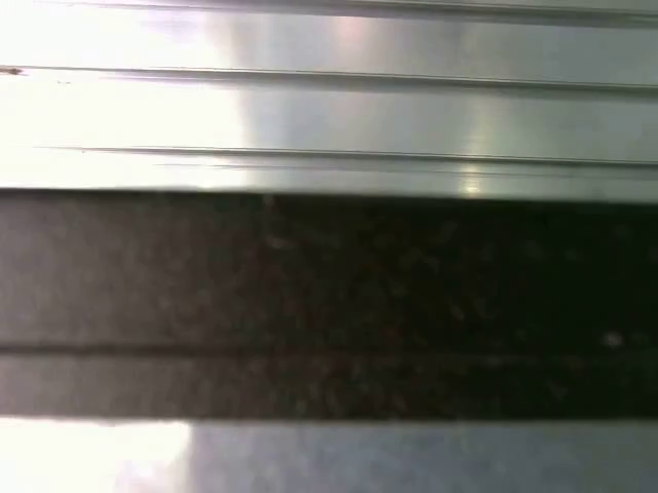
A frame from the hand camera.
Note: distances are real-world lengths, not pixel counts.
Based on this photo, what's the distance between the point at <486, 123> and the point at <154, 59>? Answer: Approximately 17 centimeters
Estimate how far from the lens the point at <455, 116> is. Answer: Approximately 21 centimeters
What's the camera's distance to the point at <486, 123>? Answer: Approximately 21 centimeters
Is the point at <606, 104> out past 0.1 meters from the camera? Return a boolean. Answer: True
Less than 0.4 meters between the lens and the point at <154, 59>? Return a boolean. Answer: True
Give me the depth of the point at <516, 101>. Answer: Approximately 21 centimeters
